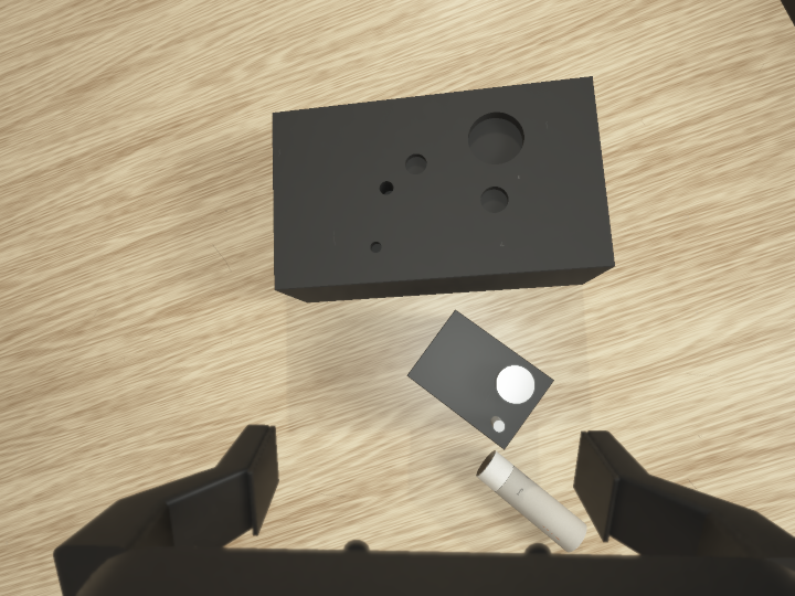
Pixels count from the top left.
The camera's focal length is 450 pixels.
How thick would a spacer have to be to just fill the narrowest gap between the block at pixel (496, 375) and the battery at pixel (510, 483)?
9 mm
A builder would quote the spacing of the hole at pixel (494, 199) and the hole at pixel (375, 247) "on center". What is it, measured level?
75 mm
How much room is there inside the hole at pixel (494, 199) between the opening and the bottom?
5 mm
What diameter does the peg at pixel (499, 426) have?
6 mm
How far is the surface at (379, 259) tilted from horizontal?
0°
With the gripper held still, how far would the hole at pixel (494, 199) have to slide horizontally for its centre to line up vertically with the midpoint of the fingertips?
127 mm
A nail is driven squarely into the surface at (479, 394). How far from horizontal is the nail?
90°
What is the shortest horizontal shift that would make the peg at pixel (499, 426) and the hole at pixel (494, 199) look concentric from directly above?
127 mm
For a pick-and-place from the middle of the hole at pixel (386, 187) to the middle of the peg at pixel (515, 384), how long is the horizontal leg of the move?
136 mm
